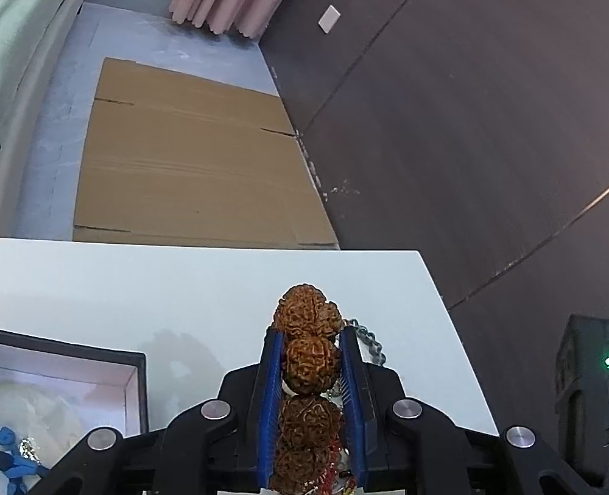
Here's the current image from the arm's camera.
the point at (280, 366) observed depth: 0.111m
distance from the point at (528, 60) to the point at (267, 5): 1.153m
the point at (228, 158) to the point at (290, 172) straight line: 0.206m
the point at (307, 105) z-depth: 1.237m
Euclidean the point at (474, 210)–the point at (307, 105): 0.738m
